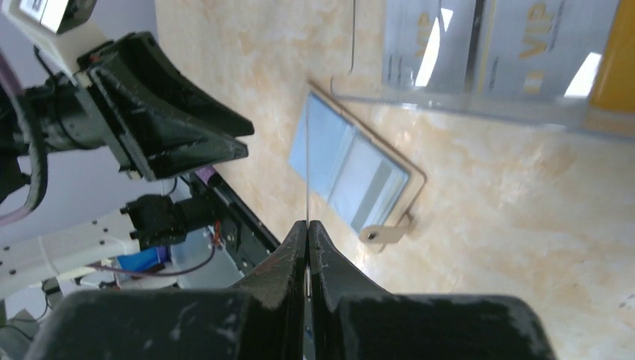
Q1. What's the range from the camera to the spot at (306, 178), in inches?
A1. Roughly 15.0 inches from the viewpoint.

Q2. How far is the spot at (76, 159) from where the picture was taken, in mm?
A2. Maybe 719 millimeters.

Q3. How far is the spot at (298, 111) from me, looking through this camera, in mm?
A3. Close to 357 millimeters.

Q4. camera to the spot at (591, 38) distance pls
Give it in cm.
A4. I'd say 16.2 centimeters.

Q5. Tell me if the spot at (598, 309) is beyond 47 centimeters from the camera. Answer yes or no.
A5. no

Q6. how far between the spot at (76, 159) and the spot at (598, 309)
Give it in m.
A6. The distance is about 0.894 meters.

